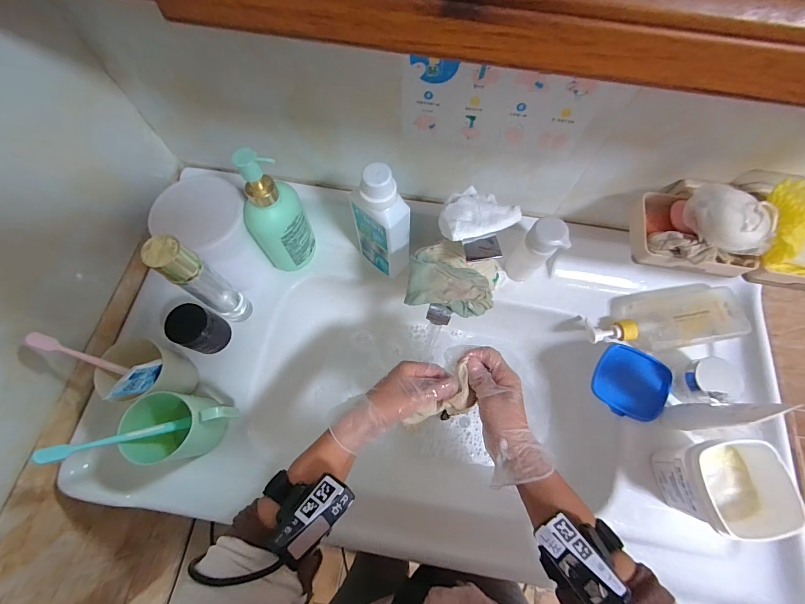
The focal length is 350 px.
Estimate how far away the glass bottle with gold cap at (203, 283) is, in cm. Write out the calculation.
Opposite edges: (144, 241), (251, 314)
Actual span ≈ 16.2 cm
Apparent span = √((251 − 144)² + (314 − 241)²) = 130 px
Depth = focal length × actual span ÷ apparent span = 350 × 16.2 ÷ 130 = 43.6 cm
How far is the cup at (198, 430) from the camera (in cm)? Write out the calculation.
Opposite edges: (116, 433), (239, 412)
Actual span ≈ 15.4 cm
Apparent span = √((239 − 116)² + (433 − 412)²) = 125 px
Depth = focal length × actual span ÷ apparent span = 350 × 15.4 ÷ 125 = 43.1 cm
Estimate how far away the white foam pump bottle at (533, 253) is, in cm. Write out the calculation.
Opposite edges: (505, 271), (566, 223)
Actual span ≈ 11.1 cm
Apparent span = √((566 − 505)² + (271 − 223)²) = 78 px
Depth = focal length × actual span ÷ apparent span = 350 × 11.1 ÷ 78 = 49.8 cm
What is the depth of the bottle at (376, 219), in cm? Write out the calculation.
Opposite edges: (371, 163), (394, 277)
Actual span ≈ 15.4 cm
Apparent span = √((394 − 371)² + (277 − 163)²) = 116 px
Depth = focal length × actual span ÷ apparent span = 350 × 15.4 ÷ 116 = 46.5 cm
